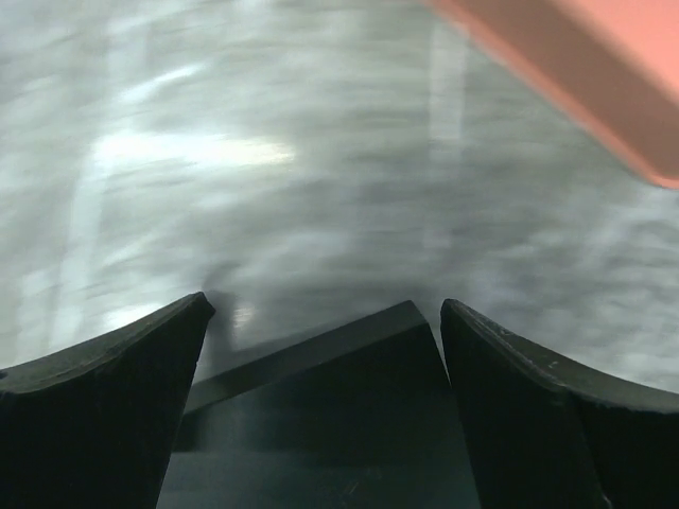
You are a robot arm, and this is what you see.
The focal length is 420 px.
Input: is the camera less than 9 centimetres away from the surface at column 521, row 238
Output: No.
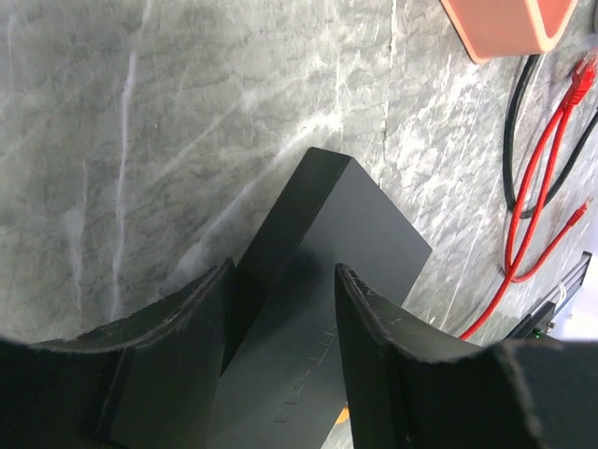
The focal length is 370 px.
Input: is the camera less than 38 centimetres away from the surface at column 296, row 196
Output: Yes.
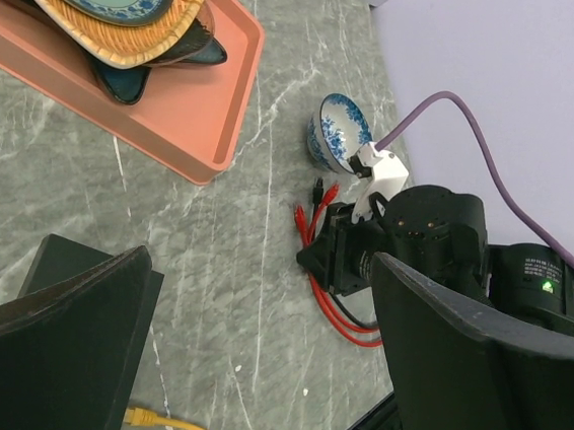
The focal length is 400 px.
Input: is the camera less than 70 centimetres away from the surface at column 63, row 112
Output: Yes.
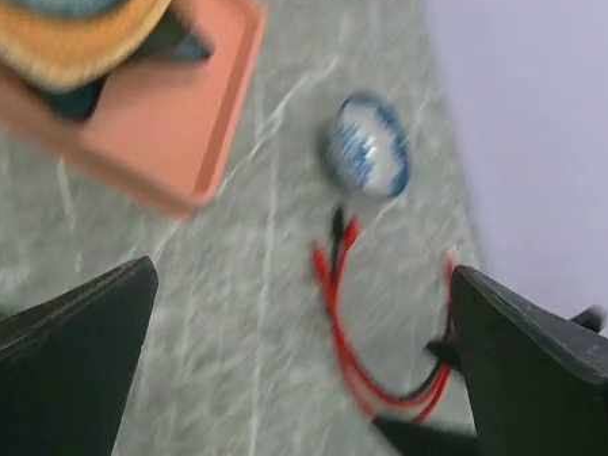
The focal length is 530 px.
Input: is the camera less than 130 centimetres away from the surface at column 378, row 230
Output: Yes.
